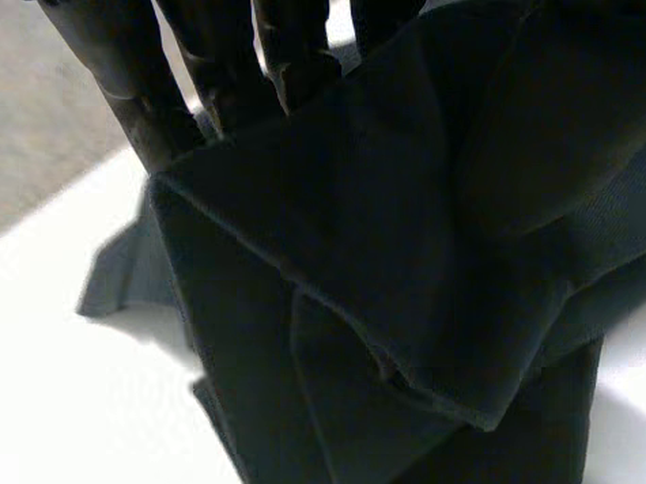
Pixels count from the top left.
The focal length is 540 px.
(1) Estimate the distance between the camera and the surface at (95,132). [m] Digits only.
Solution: 0.662
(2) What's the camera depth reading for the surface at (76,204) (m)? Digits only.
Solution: 0.603
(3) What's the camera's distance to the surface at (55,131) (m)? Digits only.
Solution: 0.643
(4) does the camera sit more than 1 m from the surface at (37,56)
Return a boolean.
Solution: False
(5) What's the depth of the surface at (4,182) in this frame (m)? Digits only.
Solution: 0.637
